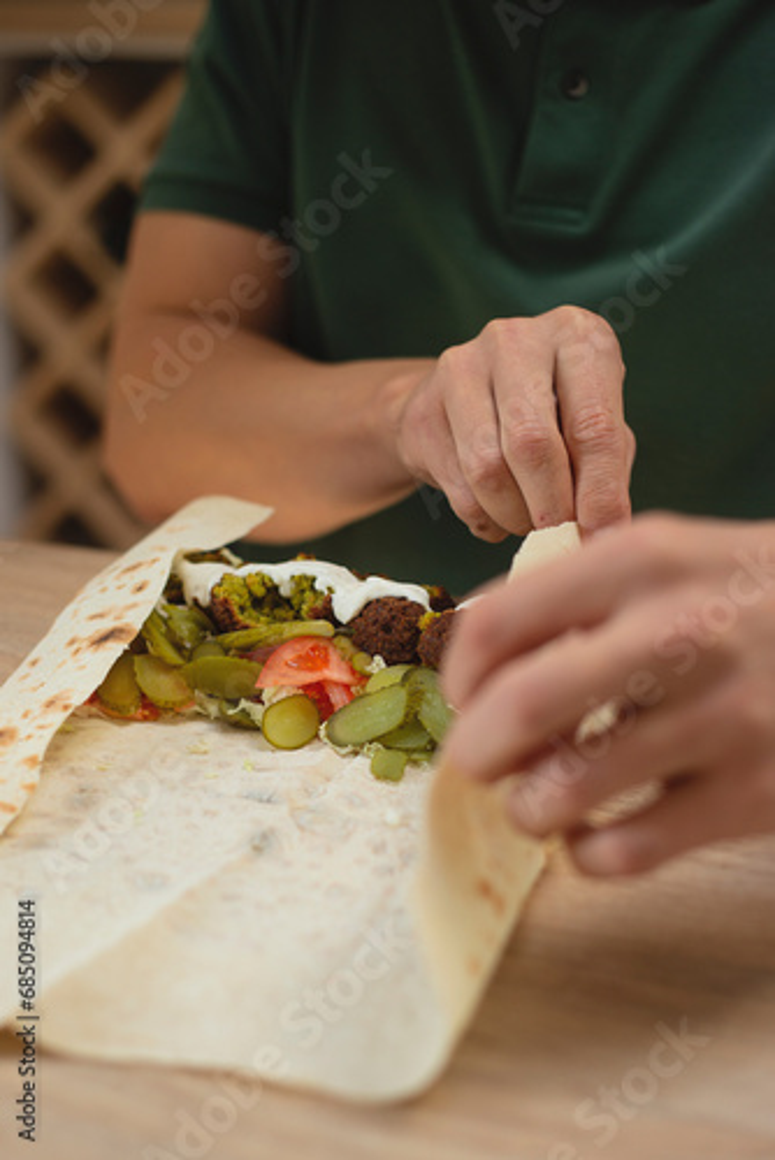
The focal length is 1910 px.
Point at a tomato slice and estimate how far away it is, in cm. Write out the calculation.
Pixel: (307, 664)
Endpoints: (265, 664), (349, 664)
Size in pixels = 349 − 265 = 84 px
Physical size ≈ 3.6 cm
Depth = focal length × physical size / size in pixels = 1910 × 3.6 / 84 = 81.9 cm
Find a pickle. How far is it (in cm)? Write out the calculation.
Pixel: (274, 634)
Endpoints: (219, 643), (332, 625)
Size in pixels = √((332 − 219)² + (643 − 625)²) = 114 px
Physical size ≈ 5.1 cm
Depth = focal length × physical size / size in pixels = 1910 × 5.1 / 114 = 85.4 cm
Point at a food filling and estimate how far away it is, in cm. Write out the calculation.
Pixel: (293, 660)
Endpoints: (135, 641), (437, 669)
Size in pixels = √((437 − 135)² + (669 − 641)²) = 303 px
Physical size ≈ 13.2 cm
Depth = focal length × physical size / size in pixels = 1910 × 13.2 / 303 = 83.2 cm
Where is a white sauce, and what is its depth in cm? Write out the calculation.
Pixel: (284, 576)
Endpoints: (175, 569), (428, 597)
Size in pixels = √((428 − 175)² + (597 − 569)²) = 255 px
Physical size ≈ 11.6 cm
Depth = focal length × physical size / size in pixels = 1910 × 11.6 / 255 = 86.9 cm
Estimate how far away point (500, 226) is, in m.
0.968
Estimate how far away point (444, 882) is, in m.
0.641
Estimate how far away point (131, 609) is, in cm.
85.3
